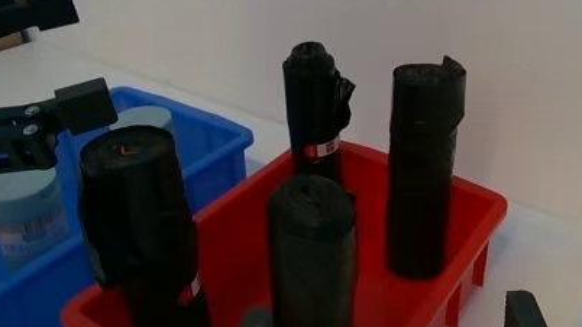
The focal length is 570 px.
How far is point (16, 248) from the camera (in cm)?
39.2
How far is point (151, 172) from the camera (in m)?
0.277
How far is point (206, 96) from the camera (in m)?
0.680
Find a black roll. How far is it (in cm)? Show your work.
Position in the image: (429, 93)
Edge pixels: (390, 165), (452, 168)
Span in pixels = √((452 - 390)² + (168 - 165)²) = 62 px
Real span ≈ 4.2 cm
Distance from the camera = focal length × real span / span in pixels = 570 × 4.2 / 62 = 38.6 cm
